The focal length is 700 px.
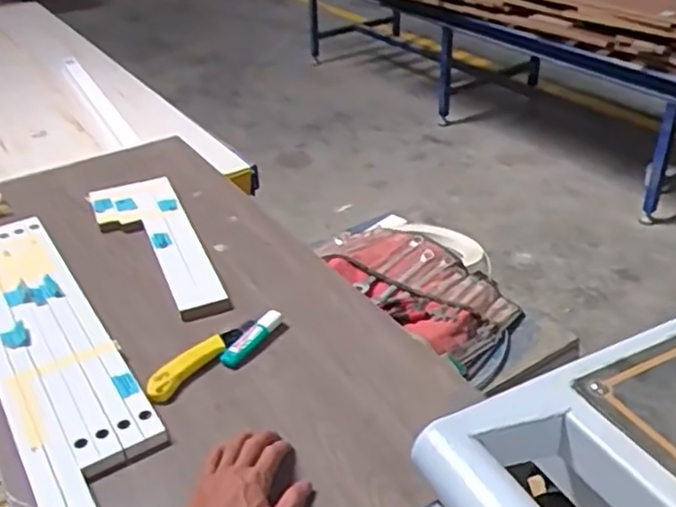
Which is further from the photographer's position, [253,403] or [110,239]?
[110,239]

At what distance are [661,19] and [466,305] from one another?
166.2cm

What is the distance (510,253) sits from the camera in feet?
9.17

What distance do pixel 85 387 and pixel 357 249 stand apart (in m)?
0.73

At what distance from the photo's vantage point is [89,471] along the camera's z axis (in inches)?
28.33

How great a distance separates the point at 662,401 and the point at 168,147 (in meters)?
1.14

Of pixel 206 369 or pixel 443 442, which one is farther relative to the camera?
pixel 206 369

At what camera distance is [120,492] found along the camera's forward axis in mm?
730

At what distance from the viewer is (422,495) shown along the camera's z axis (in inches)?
27.46

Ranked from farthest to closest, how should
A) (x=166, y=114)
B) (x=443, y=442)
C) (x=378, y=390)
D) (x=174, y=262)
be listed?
1. (x=166, y=114)
2. (x=174, y=262)
3. (x=378, y=390)
4. (x=443, y=442)

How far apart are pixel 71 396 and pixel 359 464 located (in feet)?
1.11

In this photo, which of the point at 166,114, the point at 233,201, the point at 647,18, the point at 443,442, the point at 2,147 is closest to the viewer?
the point at 443,442

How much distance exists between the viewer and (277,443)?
28.64 inches

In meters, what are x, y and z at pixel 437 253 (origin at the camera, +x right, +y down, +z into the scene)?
(0.202, -0.001, 1.431)

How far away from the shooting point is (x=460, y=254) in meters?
1.42

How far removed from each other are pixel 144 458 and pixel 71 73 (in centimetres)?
185.2

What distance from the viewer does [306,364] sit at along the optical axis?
2.829 feet

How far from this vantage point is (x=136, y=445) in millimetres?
746

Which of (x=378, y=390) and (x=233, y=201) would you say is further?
(x=233, y=201)

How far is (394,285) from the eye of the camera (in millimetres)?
1367

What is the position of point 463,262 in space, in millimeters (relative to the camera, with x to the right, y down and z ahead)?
(251, 19, 1410)

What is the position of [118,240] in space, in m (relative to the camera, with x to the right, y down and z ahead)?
(-0.345, -0.020, 1.105)

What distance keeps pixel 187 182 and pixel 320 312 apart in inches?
16.32
